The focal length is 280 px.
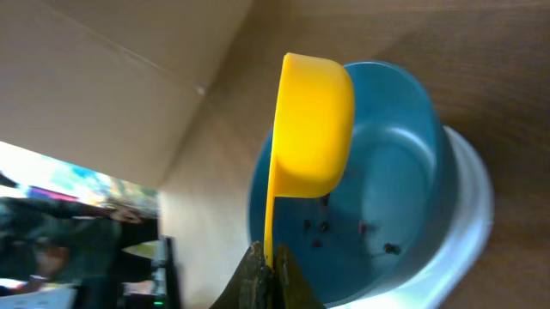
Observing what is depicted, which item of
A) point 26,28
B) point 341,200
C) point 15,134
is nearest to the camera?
point 341,200

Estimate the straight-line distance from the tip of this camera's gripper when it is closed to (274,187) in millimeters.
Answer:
24

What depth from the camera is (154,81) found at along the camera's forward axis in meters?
0.868

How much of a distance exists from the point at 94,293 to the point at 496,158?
0.570 meters

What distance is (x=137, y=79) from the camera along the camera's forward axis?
2.783ft

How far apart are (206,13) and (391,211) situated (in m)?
0.840

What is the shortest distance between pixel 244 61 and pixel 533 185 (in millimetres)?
669

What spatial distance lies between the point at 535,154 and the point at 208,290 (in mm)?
459

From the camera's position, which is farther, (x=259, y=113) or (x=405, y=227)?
(x=259, y=113)

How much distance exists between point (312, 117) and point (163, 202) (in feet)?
2.896

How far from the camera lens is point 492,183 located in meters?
0.196

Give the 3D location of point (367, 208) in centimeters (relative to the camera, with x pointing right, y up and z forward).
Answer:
(7.8, -4.5, 22.9)

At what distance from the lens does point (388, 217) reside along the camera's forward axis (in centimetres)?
21.0

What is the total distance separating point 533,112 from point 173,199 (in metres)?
0.796

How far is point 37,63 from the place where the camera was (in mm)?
741

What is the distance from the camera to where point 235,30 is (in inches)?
35.42

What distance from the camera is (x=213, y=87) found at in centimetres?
89.9

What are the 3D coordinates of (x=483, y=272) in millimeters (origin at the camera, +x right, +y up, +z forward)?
(139, -78, 182)

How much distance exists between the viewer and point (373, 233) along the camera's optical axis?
0.710 feet

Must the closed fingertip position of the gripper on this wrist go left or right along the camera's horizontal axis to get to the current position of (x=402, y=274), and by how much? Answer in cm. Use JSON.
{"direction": "right", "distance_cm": 6.7}

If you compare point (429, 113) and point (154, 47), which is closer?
point (429, 113)

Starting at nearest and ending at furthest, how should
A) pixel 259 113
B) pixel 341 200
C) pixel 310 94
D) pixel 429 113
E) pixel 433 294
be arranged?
pixel 310 94, pixel 429 113, pixel 433 294, pixel 341 200, pixel 259 113

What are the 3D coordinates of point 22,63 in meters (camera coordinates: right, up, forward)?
(-0.659, 0.240, 0.730)

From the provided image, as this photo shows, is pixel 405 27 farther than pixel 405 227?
Yes

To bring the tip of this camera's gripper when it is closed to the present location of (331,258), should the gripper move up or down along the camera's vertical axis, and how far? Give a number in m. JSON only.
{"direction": "down", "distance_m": 0.050}

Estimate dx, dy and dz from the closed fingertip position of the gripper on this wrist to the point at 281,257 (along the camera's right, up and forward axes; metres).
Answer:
(0.003, 0.005, -0.015)

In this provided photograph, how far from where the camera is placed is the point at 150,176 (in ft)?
3.275
